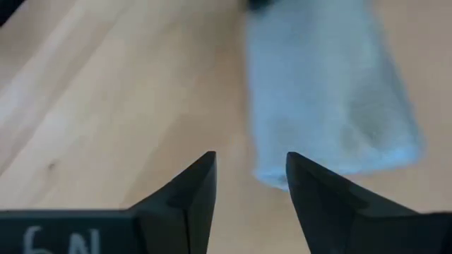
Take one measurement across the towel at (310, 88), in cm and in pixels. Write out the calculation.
Actual span ≈ 12.9 cm
Edges: (250, 101), (396, 71)
Apparent span = √((396 - 250)² + (101 - 71)²) = 149 px
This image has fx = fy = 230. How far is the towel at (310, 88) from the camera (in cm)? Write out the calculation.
Distance = focal length × actual span / apparent span = 230 × 12.9 / 149 = 19.9 cm
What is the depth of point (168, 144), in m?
0.181
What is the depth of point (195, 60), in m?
0.198
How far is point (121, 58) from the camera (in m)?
0.199
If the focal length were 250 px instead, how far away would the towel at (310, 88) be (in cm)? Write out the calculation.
Distance = focal length × actual span / apparent span = 250 × 12.9 / 149 = 21.6 cm
